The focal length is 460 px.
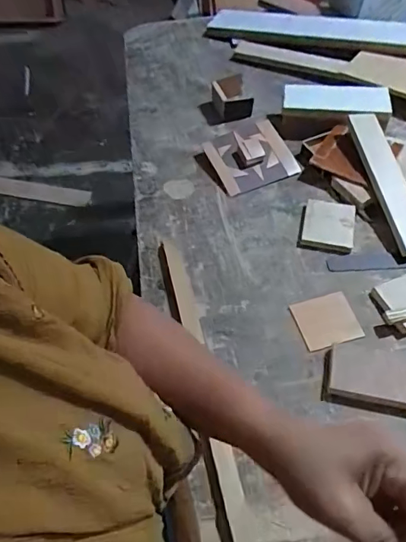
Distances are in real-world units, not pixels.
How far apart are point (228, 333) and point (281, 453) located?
27.6 centimetres

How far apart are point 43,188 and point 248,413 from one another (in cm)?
172.5

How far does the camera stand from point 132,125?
825 millimetres

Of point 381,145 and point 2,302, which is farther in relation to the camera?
point 381,145

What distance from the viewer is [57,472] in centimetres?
22.9

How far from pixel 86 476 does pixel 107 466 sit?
18 mm

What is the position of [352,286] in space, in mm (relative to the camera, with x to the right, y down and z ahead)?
(197, 20, 608)

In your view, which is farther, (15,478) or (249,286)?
(249,286)

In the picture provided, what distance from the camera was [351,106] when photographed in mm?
731

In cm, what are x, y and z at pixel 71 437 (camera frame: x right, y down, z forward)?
(-7.1, 8.9, 24.6)

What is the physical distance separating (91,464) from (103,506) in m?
0.03

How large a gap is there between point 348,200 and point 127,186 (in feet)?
4.40

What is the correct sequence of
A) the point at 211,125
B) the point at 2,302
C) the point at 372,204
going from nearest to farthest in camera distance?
1. the point at 2,302
2. the point at 372,204
3. the point at 211,125

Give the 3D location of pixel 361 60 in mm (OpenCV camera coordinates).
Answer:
(287, -380, 844)

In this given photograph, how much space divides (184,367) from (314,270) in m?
0.32

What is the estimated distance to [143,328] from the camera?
1.294 ft

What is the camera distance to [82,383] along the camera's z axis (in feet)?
0.84

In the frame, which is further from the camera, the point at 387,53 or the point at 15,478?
the point at 387,53

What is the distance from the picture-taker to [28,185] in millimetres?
1865

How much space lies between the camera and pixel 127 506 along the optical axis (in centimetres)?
27.6

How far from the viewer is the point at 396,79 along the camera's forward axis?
819mm

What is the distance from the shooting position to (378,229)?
0.66 metres

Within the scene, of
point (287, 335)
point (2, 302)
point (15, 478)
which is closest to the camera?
point (15, 478)
